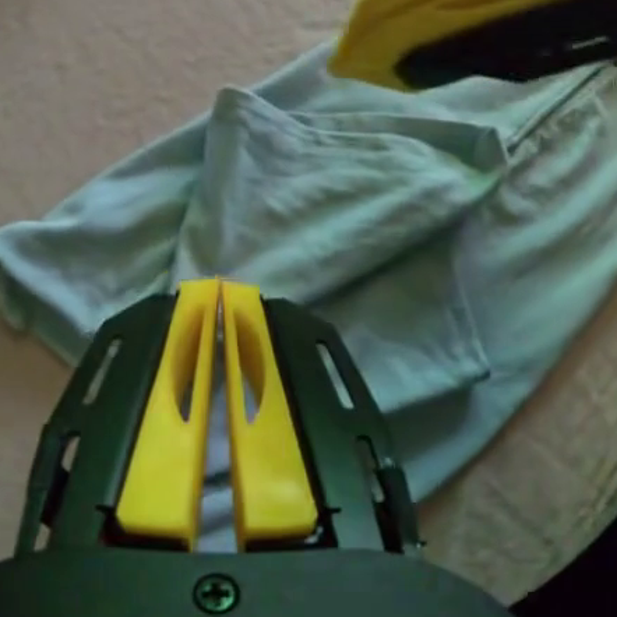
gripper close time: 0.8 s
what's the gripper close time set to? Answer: 0.8 s
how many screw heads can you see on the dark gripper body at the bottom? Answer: Just one
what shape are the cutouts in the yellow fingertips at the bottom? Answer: They're elongated ovals, tapering toward the ends.
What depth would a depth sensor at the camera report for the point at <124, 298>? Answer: 17.2 centimetres.
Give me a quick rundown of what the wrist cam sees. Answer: A pale blue-green piece of fabric, probably a garment, lies partly folded on a beige surface. A dark gripper with yellow fingertips points at it from the bottom of the view, and another yellow and black tool pokes in at the top right.
